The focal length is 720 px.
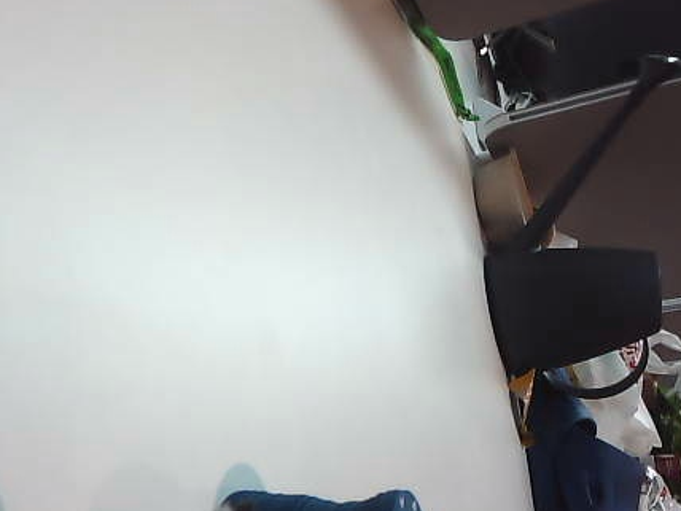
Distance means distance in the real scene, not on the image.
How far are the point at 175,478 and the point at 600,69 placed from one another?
1.11 metres

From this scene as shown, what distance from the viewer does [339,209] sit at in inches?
15.10

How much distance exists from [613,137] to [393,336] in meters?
0.48

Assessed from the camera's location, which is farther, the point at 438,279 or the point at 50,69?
the point at 438,279

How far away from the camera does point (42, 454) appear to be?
0.16 meters

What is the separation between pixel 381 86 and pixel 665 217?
77.2 centimetres

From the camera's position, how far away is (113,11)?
0.719 ft

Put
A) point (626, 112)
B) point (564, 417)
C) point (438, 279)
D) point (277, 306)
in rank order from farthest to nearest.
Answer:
1. point (564, 417)
2. point (626, 112)
3. point (438, 279)
4. point (277, 306)

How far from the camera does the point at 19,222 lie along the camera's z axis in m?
0.17

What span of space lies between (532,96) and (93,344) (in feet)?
3.77

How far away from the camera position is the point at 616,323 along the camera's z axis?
785mm

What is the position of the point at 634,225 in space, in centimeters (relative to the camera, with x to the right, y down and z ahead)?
(45.9, -4.7, 116.1)

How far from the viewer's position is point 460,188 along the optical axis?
78.8cm

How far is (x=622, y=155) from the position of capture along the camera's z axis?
36.54 inches

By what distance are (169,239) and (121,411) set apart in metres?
0.06

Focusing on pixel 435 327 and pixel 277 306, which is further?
pixel 435 327

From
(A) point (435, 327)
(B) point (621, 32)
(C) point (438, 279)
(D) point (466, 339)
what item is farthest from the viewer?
(B) point (621, 32)

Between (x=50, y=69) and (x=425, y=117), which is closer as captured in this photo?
(x=50, y=69)

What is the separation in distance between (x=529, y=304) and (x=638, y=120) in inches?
10.00

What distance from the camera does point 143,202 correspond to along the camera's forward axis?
0.21 meters

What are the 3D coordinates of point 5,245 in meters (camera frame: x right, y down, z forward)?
(-0.075, -0.002, 0.159)

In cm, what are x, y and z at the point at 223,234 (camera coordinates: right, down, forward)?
(-4.2, -0.7, 25.7)

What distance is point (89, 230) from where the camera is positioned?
18.8 centimetres
